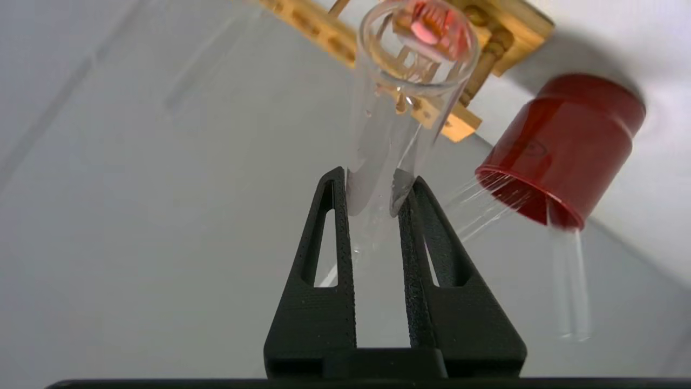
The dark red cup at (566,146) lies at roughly 0.22m from the camera.
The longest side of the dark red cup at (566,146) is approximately 0.11m.
